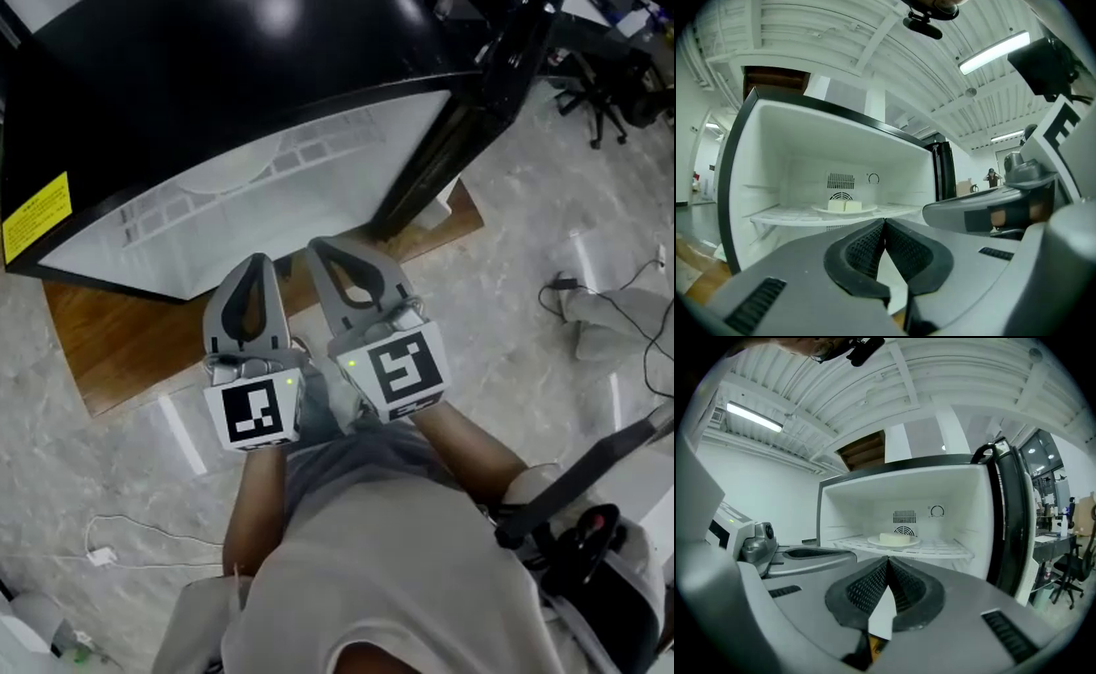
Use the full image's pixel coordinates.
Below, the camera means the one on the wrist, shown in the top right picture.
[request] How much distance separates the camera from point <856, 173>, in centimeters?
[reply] 46.4
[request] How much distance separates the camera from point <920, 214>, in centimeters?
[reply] 35.4
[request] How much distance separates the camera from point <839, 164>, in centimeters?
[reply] 42.3
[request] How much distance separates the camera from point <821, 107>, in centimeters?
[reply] 18.7
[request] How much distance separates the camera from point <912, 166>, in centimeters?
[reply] 43.0
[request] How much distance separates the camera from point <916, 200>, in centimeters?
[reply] 39.4
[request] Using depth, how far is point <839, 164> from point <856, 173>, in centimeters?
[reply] 8.1
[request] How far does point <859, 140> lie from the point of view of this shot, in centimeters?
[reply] 28.9
